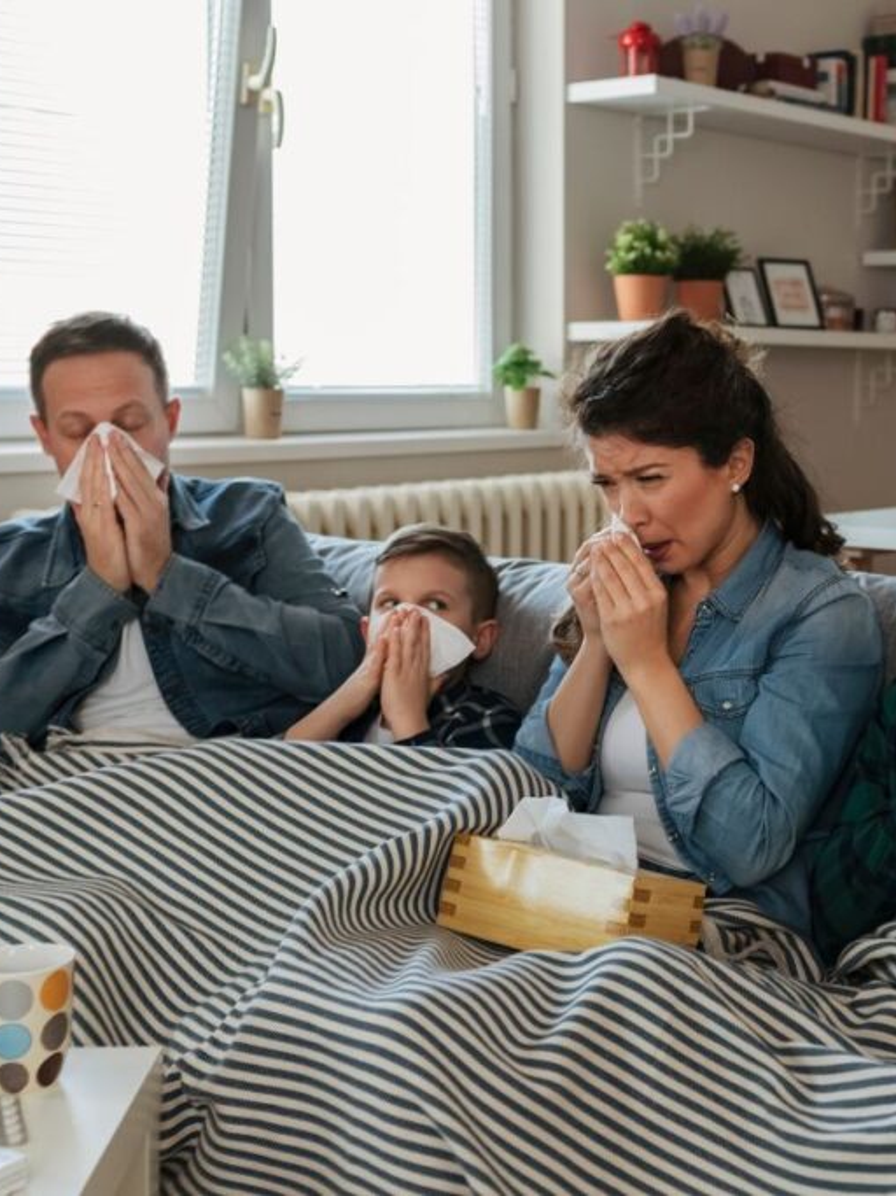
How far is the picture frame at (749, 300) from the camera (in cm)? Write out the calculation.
Endpoints: (740, 267), (756, 326)
True size ≈ 15.9 cm
Apparent size = √((756 - 740)² + (326 - 267)²) = 61 px
Focal length ≈ 1860 px
Depth = focal length × true size / apparent size = 1860 × 15.9 / 61 = 484.8 cm
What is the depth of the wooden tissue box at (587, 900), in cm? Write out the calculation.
Endpoints: (442, 880), (701, 937)
True size ≈ 24.2 cm
Apparent size = √((701 - 442)² + (937 - 880)²) = 265 px
Depth = focal length × true size / apparent size = 1860 × 24.2 / 265 = 169.9 cm
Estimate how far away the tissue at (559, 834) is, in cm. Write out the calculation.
Endpoints: (499, 828), (638, 866)
True size ≈ 13.8 cm
Apparent size = √((638 - 499)² + (866 - 828)²) = 144 px
Depth = focal length × true size / apparent size = 1860 × 13.8 / 144 = 178.2 cm
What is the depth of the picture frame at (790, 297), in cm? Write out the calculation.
Endpoints: (783, 258), (799, 329)
True size ≈ 19.7 cm
Apparent size = √((799 - 783)² + (329 - 258)²) = 73 px
Depth = focal length × true size / apparent size = 1860 × 19.7 / 73 = 501.9 cm
